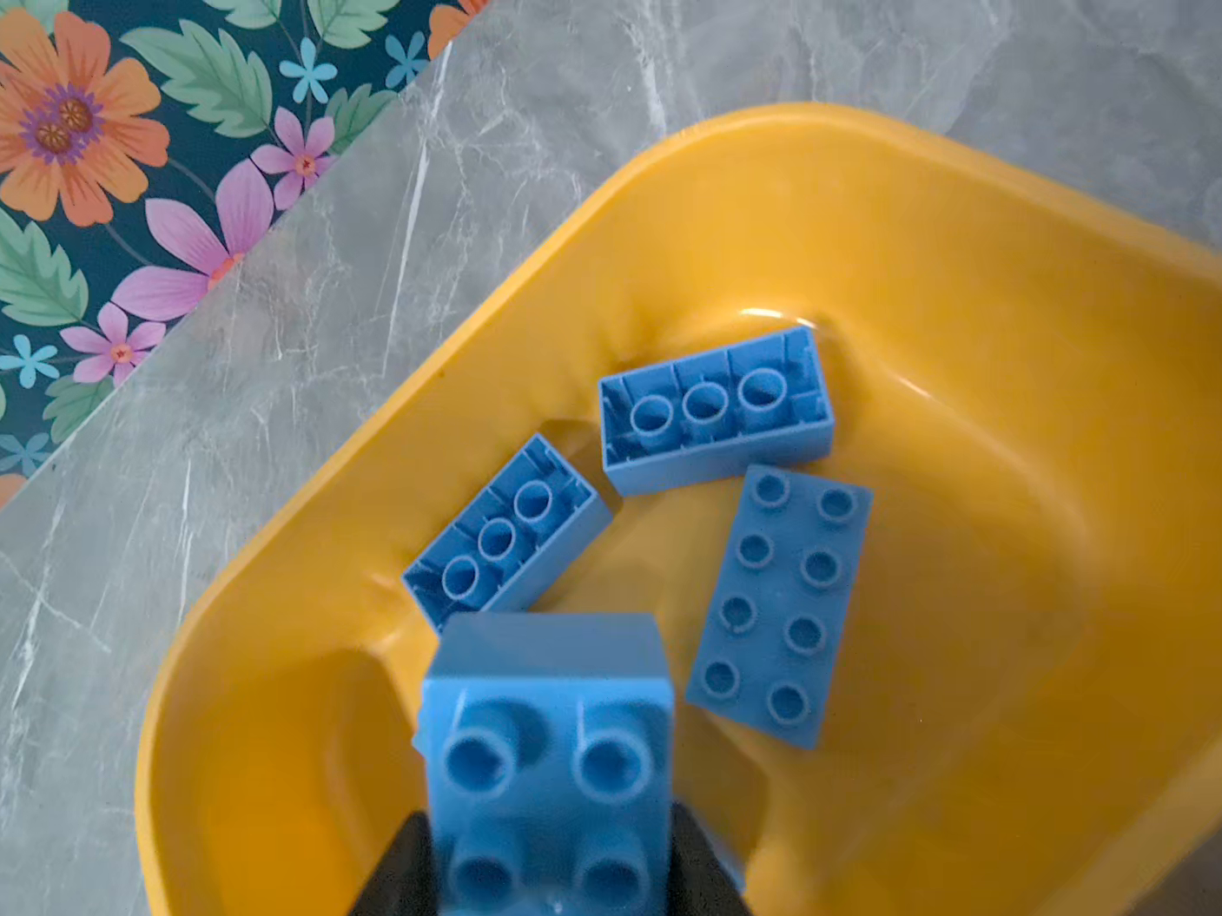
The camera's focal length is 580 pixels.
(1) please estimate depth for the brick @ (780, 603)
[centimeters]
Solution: 14.9
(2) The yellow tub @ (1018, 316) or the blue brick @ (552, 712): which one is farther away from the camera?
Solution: yellow tub
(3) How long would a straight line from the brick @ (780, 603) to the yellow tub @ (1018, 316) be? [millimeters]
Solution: 82
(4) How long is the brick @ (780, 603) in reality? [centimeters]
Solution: 6.3
